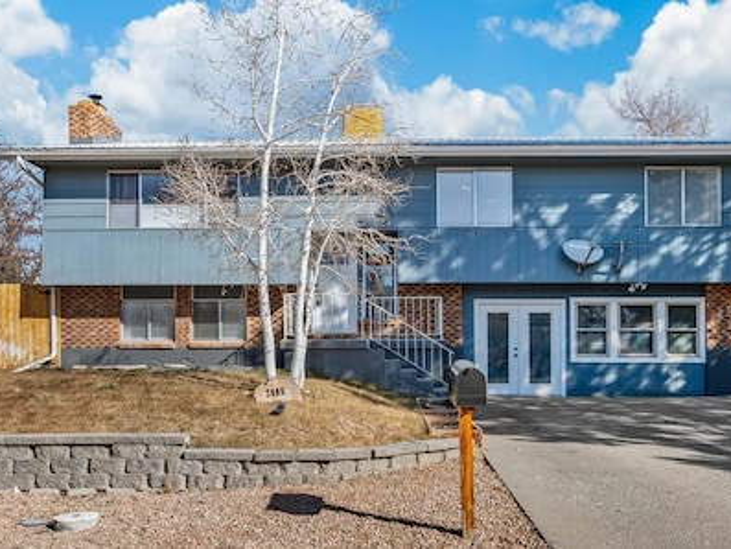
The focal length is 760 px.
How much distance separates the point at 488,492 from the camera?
6.68 meters

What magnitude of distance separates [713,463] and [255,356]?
30.5 ft

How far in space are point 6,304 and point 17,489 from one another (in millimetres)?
8650

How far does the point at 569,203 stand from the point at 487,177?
1.73m

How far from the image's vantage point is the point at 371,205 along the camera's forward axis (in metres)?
12.1

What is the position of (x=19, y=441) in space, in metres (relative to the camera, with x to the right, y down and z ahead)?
(-3.39, 1.63, 7.51)

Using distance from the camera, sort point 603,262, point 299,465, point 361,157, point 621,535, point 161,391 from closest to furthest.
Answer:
point 621,535 < point 299,465 < point 161,391 < point 361,157 < point 603,262

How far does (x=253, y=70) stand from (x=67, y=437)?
5.19m

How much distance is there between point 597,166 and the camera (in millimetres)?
15308

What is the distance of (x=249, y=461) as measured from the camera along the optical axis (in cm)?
732

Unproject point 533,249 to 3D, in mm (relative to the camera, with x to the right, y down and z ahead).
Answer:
(3318, -493, 15121)

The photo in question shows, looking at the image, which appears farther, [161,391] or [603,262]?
[603,262]

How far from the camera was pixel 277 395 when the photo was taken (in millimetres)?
8600

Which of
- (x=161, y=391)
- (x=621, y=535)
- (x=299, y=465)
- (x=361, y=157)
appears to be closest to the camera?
(x=621, y=535)

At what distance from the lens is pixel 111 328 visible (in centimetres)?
1563

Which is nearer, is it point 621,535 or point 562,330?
point 621,535

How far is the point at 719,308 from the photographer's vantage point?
15425 millimetres

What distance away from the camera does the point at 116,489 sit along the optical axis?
7.40m

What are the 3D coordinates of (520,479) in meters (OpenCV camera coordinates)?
(1.44, 1.91, 7.12)

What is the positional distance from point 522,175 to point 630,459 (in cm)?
822

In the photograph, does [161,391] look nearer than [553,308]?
Yes

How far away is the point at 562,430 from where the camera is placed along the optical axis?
10289mm

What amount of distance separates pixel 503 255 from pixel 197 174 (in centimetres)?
707
